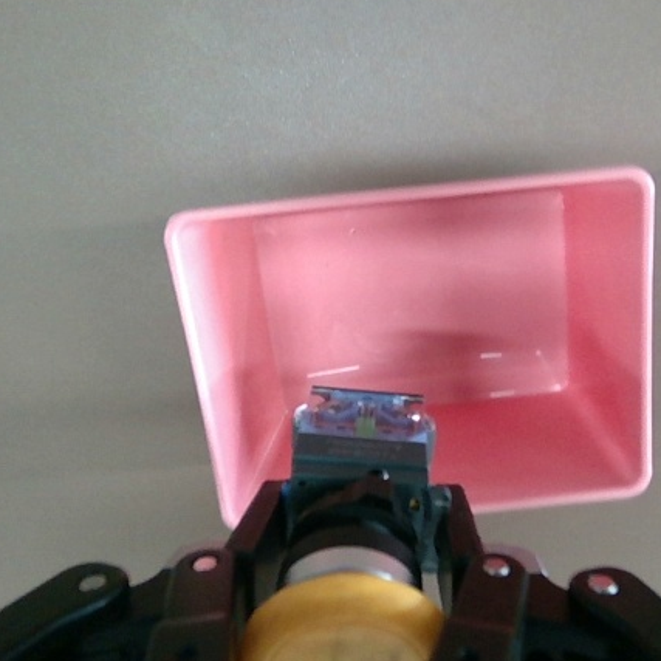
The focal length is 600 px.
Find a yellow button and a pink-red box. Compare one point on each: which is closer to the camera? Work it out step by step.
Yellow button: at (335, 624), depth ≈ 9.3 cm
Pink-red box: at (203, 330), depth ≈ 18.5 cm
Depths: 9.3 < 18.5
Closer: yellow button
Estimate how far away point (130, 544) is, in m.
0.28
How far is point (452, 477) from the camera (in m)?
0.22
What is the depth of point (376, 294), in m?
0.25
